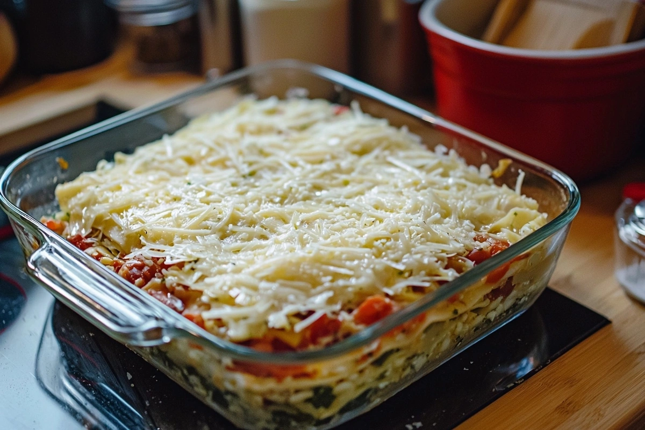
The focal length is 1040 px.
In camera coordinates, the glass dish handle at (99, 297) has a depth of 54 centimetres.
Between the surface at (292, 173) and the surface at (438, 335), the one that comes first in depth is the surface at (438, 335).
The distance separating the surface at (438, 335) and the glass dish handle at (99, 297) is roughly 18 centimetres.
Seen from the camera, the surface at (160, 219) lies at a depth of 61 centimetres.
